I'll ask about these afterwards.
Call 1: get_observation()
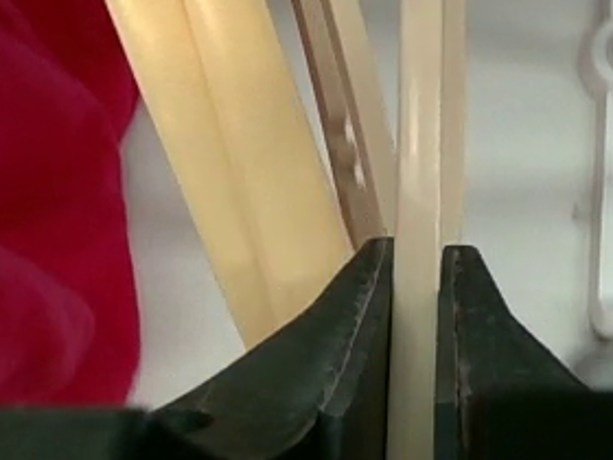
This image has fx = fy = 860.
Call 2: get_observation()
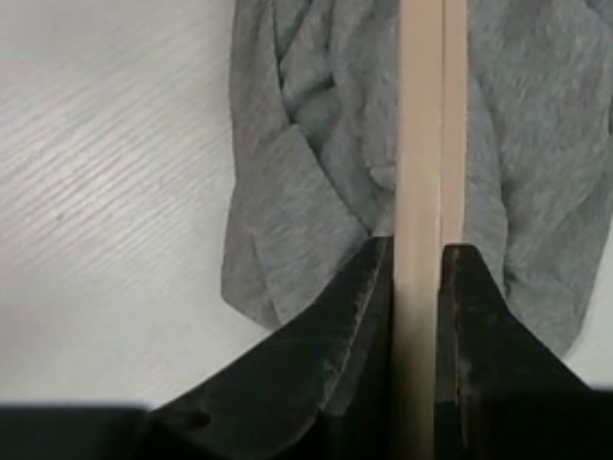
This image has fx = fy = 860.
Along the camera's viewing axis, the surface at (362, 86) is 36 cm out.
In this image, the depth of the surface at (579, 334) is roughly 38 cm.
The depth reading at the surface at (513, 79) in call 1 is 57 cm.
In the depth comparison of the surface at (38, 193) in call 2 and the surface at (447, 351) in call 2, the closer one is the surface at (447, 351) in call 2.
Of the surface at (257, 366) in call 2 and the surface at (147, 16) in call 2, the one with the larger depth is the surface at (147, 16) in call 2.
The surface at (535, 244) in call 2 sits 34 cm from the camera.
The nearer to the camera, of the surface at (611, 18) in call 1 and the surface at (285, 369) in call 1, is the surface at (285, 369) in call 1.
